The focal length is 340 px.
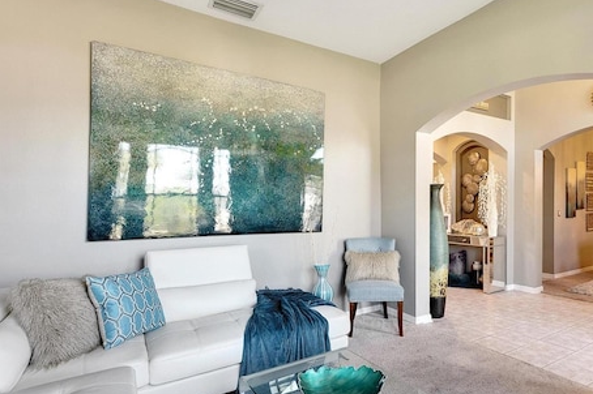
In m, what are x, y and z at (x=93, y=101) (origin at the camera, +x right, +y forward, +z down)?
(-1.50, 2.71, -0.72)

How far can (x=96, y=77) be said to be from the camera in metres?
2.72

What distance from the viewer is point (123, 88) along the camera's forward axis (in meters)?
2.79

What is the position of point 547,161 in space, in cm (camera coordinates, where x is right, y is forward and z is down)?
(448, 549, -64)

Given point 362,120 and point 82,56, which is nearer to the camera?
point 82,56

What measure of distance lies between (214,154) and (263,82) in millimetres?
866

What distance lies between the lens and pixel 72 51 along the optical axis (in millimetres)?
2680

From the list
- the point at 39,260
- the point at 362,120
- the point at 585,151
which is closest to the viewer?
the point at 39,260

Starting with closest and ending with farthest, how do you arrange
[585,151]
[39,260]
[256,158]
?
[39,260]
[256,158]
[585,151]

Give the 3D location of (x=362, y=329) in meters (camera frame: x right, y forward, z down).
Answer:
(0.70, 3.37, 1.36)

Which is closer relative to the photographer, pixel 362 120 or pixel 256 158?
pixel 256 158

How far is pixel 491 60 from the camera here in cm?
274

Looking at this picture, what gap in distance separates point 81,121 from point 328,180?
2.21m

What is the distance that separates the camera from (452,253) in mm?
5251

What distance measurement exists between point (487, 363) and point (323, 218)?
198cm

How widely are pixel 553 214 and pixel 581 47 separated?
4418 millimetres

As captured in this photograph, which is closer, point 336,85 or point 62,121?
point 62,121

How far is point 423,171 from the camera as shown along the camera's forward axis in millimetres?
3616

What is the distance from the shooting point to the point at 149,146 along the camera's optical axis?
2.86 m

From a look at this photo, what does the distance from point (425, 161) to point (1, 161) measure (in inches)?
142

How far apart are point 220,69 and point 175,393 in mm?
2557

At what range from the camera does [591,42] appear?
2.09m

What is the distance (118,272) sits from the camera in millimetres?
2762
